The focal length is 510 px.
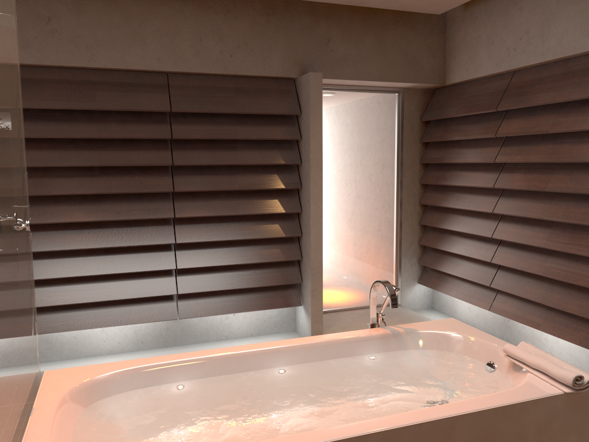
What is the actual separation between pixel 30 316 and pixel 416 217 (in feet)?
11.8

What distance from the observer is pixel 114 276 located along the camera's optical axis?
12.1 ft

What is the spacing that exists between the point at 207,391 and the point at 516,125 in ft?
9.22

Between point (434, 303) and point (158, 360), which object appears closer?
point (158, 360)

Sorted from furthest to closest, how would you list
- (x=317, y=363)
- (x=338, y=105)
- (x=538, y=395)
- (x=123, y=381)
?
(x=338, y=105) → (x=317, y=363) → (x=123, y=381) → (x=538, y=395)

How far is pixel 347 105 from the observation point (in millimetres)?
4446

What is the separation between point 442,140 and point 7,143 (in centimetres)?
355

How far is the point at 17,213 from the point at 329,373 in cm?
140

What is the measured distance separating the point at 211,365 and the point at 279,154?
6.80 feet

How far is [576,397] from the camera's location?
188cm

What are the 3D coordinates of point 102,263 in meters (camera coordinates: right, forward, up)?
(-1.35, 3.59, -0.30)

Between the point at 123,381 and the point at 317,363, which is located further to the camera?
the point at 317,363

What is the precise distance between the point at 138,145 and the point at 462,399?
2703mm

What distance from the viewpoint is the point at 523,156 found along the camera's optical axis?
140 inches

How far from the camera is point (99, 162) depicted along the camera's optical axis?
3488mm

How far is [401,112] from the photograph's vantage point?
4597 millimetres

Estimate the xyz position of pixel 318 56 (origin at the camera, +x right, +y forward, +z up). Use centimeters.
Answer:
(19, 401, 129)

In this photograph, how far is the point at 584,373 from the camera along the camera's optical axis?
6.21ft

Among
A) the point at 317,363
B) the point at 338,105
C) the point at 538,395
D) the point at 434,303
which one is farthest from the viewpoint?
the point at 434,303

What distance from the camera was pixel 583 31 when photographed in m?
3.12

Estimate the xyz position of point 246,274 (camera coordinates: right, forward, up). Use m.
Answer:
(-0.37, 3.97, -0.41)

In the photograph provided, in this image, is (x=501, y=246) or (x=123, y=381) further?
(x=501, y=246)

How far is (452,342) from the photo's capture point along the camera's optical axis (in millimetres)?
2502
